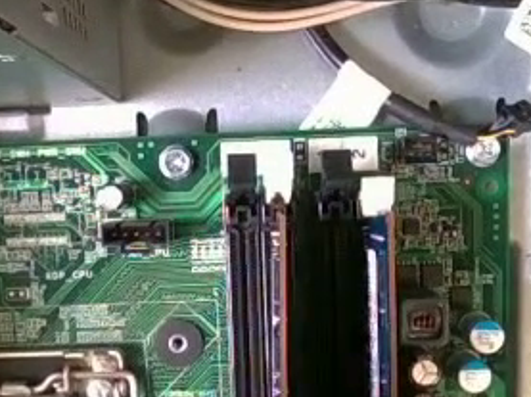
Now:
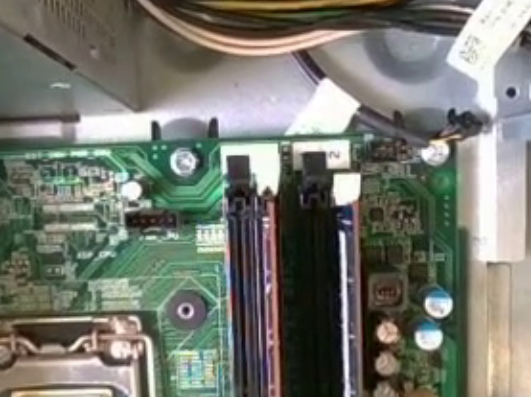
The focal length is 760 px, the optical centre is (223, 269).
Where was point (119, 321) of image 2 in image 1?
[97, 356]
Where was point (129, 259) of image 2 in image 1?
[109, 281]
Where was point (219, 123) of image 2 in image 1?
[219, 115]
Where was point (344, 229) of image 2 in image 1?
[373, 245]
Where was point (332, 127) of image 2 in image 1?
[356, 120]
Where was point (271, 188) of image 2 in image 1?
[282, 195]
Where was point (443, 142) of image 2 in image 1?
[493, 139]
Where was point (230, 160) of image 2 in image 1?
[232, 160]
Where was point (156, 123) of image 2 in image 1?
[142, 115]
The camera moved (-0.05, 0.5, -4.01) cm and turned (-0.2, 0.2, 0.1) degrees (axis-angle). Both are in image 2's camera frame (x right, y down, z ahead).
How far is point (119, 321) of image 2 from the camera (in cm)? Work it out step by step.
Match in image 1: (97, 356)
Lens distortion: small
Without the rotation = (97, 356) rotated by (0.2, -0.2, -0.1) degrees = (94, 354)
Disparity in y = 354 - 321 = 33 px
Pixels from centre = 354 - 269 = 85 px
Depth = (focal length · move down - pixels from centre · move ahead) / disparity = (760 · 0.5 - 85 · (-4.01)) / 33 = (380 - (-340.85)) / 33 = 720.85 / 33 = 21.8 cm
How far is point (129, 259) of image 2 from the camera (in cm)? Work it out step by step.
Match in image 1: (109, 281)
Lens distortion: small
Without the rotation = (109, 281) rotated by (0.2, -0.2, -0.1) degrees = (106, 279)
Disparity in x = 106 - 129 = -23 px
Pixels from centre = 106 - 223 = -117 px
Depth = (focal length · move right - pixels from centre · move ahead) / disparity = (760 · (-0.05) - (-117) · (-4.01)) / (-23) = (-38 - 469.17) / (-23) = -507.17 / (-23) = 22.1 cm
